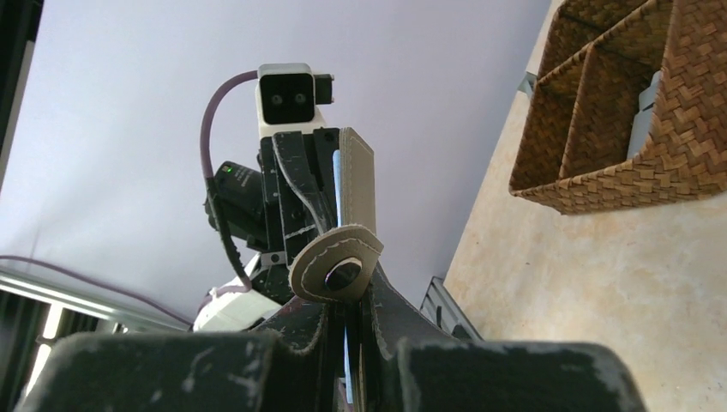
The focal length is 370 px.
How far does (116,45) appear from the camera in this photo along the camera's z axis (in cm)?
71.5

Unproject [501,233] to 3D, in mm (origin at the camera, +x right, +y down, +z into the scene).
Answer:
(221, 39, 593)

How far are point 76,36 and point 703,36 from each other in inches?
37.04

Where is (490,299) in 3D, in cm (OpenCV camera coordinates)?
(19.3, 13.8, 56.2)

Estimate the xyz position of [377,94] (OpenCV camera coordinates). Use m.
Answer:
(0.028, -0.232, 0.758)

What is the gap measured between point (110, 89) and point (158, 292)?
0.427 meters

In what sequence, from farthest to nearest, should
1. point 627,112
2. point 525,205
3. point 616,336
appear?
point 525,205
point 627,112
point 616,336

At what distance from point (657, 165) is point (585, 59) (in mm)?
157

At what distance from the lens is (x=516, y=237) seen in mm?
547

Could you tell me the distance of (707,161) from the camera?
26.9cm

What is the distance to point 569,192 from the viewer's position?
0.358 metres

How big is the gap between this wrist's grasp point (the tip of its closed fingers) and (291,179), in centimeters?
11.2

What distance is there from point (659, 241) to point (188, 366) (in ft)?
1.283

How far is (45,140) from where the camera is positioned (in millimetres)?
737

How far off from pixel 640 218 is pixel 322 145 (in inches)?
11.89

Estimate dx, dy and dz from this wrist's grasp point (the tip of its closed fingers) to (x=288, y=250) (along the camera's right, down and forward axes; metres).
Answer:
(-0.048, 0.008, 0.108)

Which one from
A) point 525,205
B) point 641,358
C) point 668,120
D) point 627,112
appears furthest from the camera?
point 525,205

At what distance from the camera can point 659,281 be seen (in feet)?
0.996

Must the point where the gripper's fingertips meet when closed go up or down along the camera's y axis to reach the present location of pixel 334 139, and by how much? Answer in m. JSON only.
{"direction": "up", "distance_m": 0.071}

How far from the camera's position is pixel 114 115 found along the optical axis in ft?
2.414

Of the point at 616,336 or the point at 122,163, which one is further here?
the point at 122,163

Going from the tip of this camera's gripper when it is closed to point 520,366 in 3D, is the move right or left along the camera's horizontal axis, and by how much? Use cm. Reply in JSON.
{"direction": "right", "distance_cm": 1.8}

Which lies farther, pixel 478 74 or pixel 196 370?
pixel 478 74

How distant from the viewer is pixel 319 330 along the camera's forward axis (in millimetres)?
75

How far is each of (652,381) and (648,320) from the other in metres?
0.047

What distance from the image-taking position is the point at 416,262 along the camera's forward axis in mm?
819

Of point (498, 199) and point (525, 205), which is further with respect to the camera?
point (498, 199)
